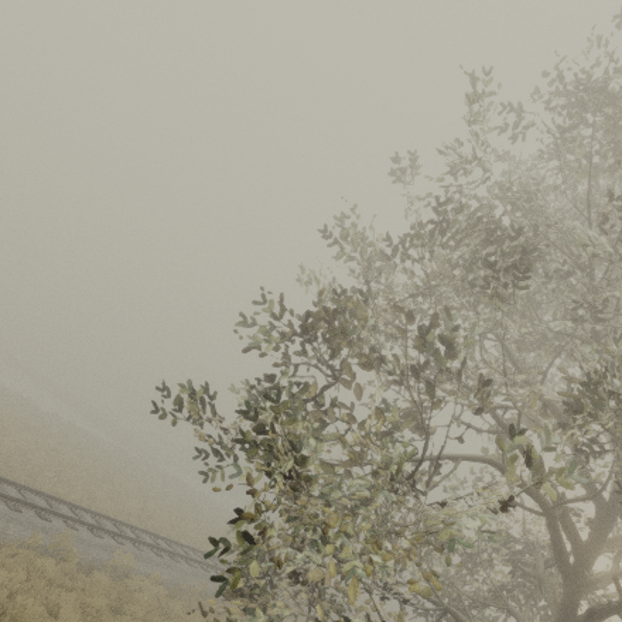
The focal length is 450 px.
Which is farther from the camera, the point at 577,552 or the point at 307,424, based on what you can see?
the point at 577,552

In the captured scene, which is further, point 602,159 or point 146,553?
point 146,553

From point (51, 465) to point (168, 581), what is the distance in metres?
10.8

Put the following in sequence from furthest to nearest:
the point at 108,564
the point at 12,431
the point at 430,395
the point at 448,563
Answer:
the point at 12,431
the point at 108,564
the point at 430,395
the point at 448,563

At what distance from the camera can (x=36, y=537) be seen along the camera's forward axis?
13559mm

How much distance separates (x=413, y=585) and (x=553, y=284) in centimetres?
598

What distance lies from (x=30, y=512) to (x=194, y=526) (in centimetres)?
1827

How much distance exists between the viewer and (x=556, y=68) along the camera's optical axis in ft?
26.1

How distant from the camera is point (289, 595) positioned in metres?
10.3

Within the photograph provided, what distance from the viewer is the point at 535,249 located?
649cm

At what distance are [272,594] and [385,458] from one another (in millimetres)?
5980

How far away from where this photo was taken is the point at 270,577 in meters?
10.1

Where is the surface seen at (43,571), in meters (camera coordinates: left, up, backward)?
(7.16, -7.09, -13.27)

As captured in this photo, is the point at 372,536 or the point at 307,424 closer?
the point at 372,536

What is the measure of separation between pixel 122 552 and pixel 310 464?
1259 cm

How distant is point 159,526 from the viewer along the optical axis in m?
24.7

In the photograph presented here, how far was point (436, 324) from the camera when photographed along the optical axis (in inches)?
279

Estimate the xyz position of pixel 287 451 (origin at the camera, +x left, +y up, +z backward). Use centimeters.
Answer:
(25, -174, -570)

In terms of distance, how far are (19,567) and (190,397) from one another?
9.02 m

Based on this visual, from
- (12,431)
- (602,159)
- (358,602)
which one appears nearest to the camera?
(602,159)
